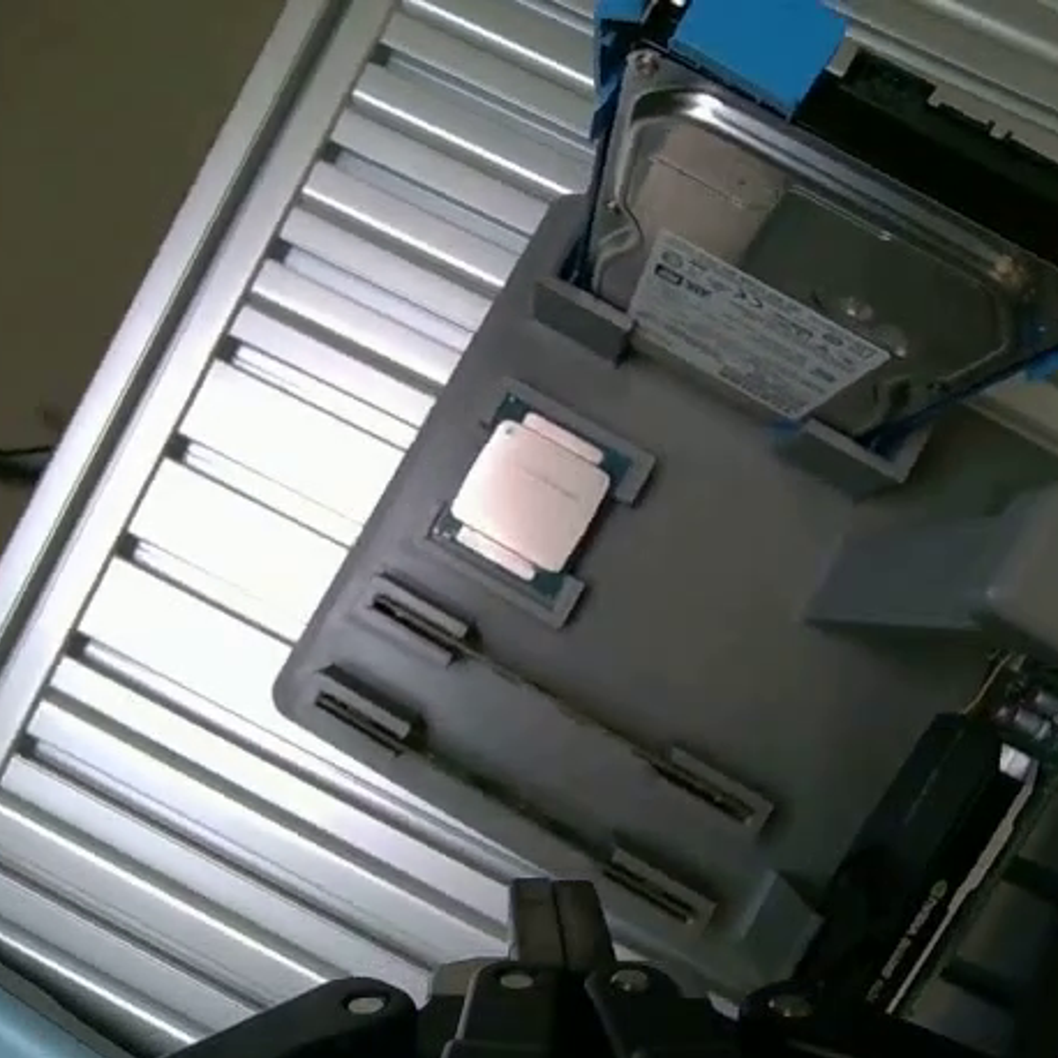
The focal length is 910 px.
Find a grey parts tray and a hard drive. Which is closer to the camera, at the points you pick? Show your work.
Grey parts tray: pixel (634, 714), depth ≈ 30.4 cm
Hard drive: pixel (848, 259), depth ≈ 18.4 cm
Compare the depths: 18.4 < 30.4
Closer: hard drive
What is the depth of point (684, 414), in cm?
30.8
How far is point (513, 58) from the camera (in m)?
0.33
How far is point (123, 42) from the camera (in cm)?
129.8
